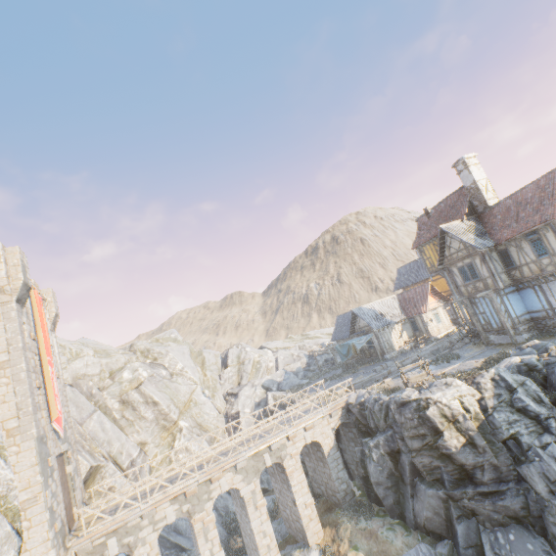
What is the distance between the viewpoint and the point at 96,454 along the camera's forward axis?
83.7 ft

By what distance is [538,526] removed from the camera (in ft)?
45.3

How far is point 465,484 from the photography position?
1596 cm

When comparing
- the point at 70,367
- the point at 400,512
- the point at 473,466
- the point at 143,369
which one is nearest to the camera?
the point at 473,466

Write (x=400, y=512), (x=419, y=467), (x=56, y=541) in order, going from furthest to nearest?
(x=400, y=512) → (x=419, y=467) → (x=56, y=541)

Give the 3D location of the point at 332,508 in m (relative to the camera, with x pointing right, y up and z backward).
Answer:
(3.83, -15.97, -22.11)

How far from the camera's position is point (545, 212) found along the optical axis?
1861 cm

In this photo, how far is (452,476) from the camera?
1634 centimetres

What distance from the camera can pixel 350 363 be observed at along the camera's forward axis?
121ft

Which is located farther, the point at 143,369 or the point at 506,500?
the point at 143,369

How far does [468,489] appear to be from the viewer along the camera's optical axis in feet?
51.3

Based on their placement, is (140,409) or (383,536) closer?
(383,536)

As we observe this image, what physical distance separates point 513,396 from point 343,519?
12.9 meters

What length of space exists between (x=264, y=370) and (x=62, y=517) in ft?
94.0

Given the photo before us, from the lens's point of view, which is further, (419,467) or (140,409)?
(140,409)

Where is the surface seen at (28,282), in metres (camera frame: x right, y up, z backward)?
(-13.20, -0.22, -17.19)

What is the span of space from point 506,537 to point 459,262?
17.3 m

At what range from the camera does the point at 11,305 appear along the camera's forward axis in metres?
15.8

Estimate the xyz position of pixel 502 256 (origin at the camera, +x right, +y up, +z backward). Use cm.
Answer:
(1647, 154, -2226)

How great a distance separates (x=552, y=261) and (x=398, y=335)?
756 inches

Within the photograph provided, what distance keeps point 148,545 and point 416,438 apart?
15.3 m

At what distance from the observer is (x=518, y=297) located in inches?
887

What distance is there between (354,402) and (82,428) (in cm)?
2187
